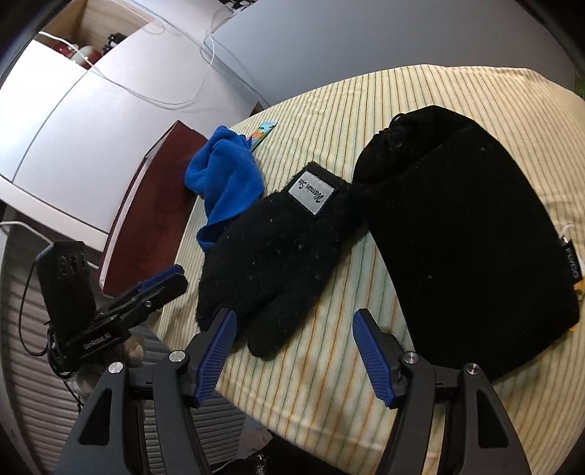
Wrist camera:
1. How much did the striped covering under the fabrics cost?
Can't tell from a photo.
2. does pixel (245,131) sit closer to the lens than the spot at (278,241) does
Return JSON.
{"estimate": false}
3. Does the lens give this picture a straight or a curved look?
It has a curved, wide-angle look, with dark rounded corners around the view.
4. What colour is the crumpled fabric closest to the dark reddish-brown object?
That crumpled fabric is bright blue.
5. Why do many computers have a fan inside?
A fan moves air over hot parts such as the processor to keep them from overheating.
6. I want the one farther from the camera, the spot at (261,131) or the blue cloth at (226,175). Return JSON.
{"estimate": "spot at (261,131)"}
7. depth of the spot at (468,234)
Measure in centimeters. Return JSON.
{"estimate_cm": 7.7}
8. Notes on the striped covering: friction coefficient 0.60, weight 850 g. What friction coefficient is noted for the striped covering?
The noted friction coefficient is 0.60.
